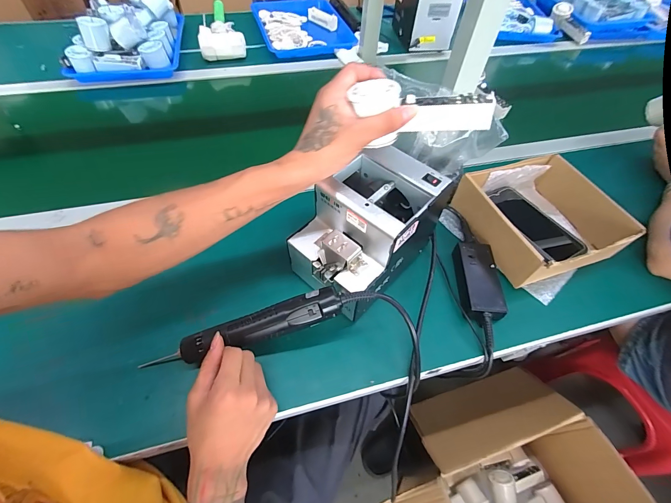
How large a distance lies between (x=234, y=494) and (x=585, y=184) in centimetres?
67.0

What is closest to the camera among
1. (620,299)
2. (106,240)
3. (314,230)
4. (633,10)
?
(106,240)

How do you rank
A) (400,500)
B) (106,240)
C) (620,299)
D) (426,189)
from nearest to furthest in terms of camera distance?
(106,240)
(426,189)
(620,299)
(400,500)

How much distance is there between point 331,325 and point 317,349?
38mm

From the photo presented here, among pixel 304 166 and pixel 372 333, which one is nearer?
pixel 304 166

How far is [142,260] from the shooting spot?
326 millimetres

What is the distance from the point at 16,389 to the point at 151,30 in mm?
869

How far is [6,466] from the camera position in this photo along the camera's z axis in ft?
0.838

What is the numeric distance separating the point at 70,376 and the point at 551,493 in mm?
1062

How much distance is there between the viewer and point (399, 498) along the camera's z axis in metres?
0.654

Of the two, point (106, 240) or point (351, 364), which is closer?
point (106, 240)

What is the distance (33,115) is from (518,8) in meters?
1.527

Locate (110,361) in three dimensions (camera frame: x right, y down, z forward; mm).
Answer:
(-281, 138, 399)

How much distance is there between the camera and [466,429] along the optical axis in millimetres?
688

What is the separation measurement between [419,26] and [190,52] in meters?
0.642

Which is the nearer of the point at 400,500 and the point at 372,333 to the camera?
the point at 372,333

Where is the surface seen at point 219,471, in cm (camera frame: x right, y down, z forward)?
(-11.4, 21.5, 31.1)

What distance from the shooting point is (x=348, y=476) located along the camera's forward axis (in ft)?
3.146

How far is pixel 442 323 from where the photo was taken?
0.444m

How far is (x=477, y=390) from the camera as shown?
793 millimetres

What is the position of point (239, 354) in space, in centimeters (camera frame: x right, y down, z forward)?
(-10.6, 11.4, 35.4)

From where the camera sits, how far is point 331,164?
0.338 meters

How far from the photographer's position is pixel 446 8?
856 millimetres
